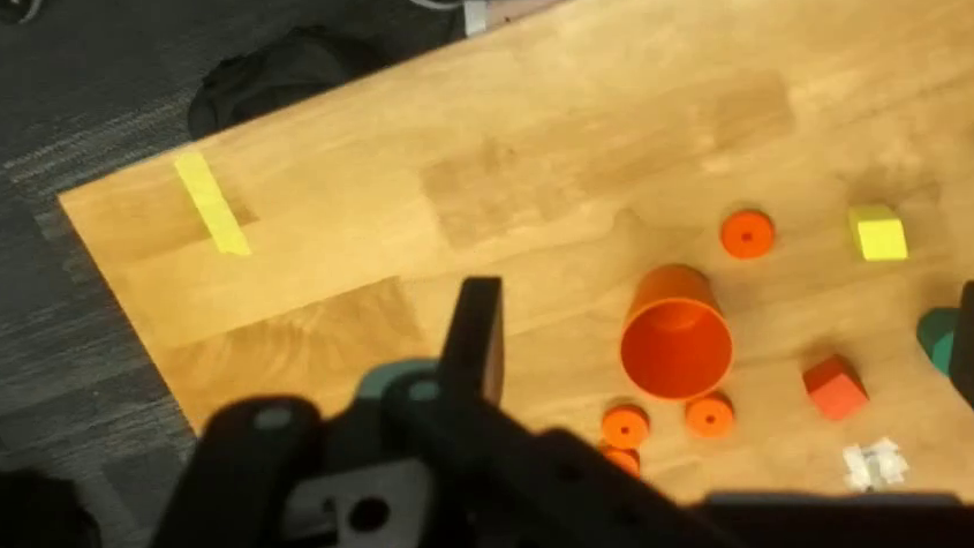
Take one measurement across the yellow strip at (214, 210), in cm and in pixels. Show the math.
Real size ~ 8.8 cm
Edges: (184, 153), (238, 255)
Size in pixels = sqrt((238 - 184)**2 + (255 - 153)**2) = 115 px
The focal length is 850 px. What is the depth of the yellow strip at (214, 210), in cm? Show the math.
Distance from the camera = focal length * real size / size in pixels = 850 * 8.8 / 115 = 65.0 cm
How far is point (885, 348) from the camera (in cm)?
63.6
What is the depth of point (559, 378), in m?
0.67
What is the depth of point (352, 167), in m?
0.63
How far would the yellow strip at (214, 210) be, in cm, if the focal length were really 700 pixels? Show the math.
Distance from the camera = focal length * real size / size in pixels = 700 * 8.8 / 115 = 53.6 cm
